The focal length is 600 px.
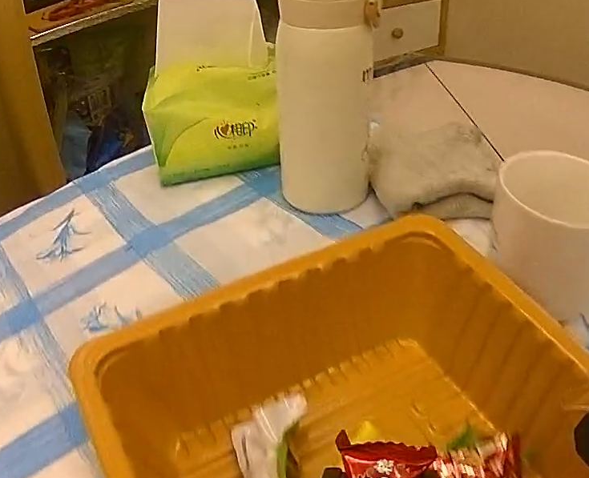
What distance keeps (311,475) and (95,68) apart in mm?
1164

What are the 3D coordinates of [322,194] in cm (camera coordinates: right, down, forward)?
(2.0, -3.3, 44.9)

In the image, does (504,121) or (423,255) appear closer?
(423,255)

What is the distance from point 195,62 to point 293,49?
0.129 meters

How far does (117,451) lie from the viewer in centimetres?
22.6

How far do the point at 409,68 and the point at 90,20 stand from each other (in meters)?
0.486

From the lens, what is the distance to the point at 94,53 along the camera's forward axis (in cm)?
121.9

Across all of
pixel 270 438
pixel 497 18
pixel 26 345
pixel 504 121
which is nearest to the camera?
pixel 270 438

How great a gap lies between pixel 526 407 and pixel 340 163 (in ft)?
0.751

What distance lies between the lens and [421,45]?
50.26 inches

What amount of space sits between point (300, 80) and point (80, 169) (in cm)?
69.3

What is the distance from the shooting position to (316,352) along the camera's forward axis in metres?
0.325

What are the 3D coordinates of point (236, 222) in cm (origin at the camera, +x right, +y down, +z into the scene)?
(-4.5, -1.3, 45.7)

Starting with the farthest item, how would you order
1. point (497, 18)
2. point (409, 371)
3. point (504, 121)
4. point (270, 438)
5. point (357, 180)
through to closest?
point (497, 18), point (504, 121), point (357, 180), point (409, 371), point (270, 438)

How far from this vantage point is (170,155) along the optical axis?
1.601 feet

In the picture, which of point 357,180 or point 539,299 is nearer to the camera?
point 539,299

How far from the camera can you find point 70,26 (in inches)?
32.21

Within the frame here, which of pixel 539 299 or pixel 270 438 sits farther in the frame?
pixel 539 299

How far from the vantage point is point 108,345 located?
0.273 m

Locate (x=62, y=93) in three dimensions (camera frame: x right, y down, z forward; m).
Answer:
(-0.463, -0.299, 1.103)

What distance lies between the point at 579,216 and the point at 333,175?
17.8 centimetres

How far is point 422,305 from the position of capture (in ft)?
1.104

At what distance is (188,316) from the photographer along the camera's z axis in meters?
0.285
